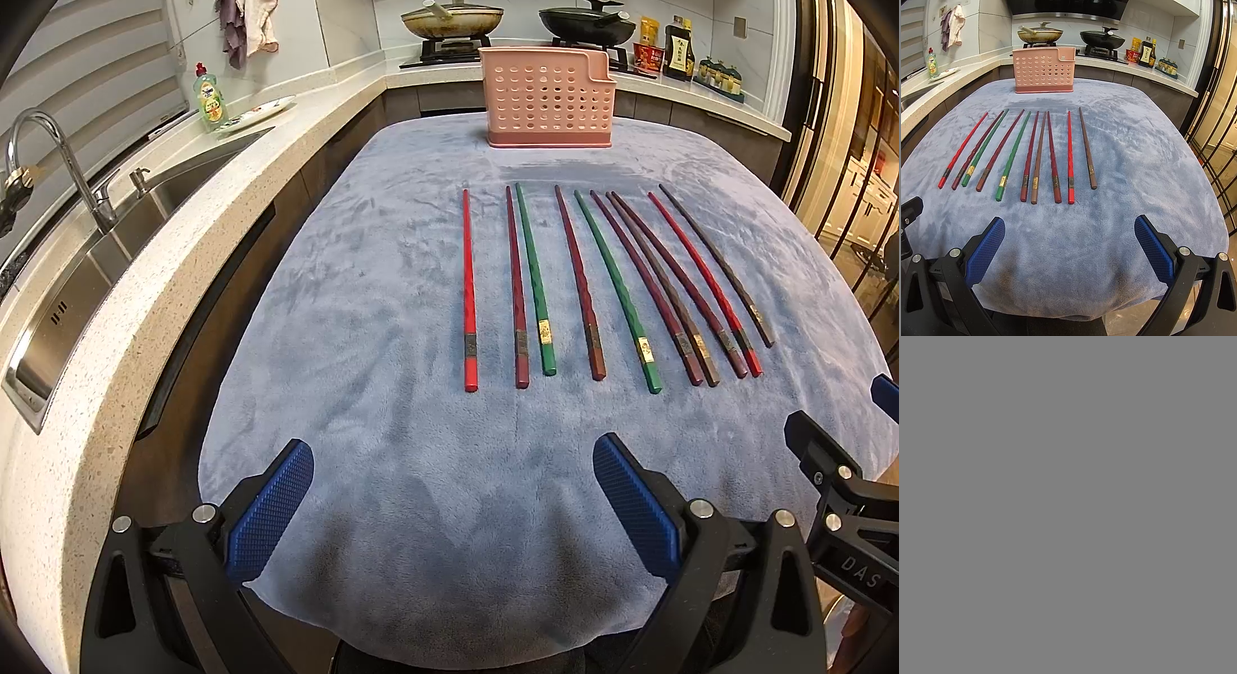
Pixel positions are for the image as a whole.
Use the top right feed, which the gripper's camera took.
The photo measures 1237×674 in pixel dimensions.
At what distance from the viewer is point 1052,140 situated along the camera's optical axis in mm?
282

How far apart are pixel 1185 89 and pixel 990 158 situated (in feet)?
3.85

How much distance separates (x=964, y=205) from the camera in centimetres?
18.1

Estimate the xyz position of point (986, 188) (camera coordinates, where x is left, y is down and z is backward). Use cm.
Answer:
(11.6, 2.9, -20.4)

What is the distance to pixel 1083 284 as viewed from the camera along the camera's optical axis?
0.13 metres

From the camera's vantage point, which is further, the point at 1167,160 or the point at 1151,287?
the point at 1167,160

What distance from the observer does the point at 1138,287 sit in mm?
123

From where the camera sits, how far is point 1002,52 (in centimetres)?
92.4

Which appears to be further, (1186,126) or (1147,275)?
(1186,126)

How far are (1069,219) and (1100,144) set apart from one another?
0.15 meters

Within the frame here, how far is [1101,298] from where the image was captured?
0.387 feet

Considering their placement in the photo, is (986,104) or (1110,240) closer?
(1110,240)

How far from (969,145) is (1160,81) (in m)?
1.04

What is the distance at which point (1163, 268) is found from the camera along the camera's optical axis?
61 millimetres

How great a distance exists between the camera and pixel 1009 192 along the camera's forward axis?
0.20 meters

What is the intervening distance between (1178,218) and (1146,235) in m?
0.14

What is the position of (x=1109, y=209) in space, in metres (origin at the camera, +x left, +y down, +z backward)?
(-0.051, 0.052, -0.193)
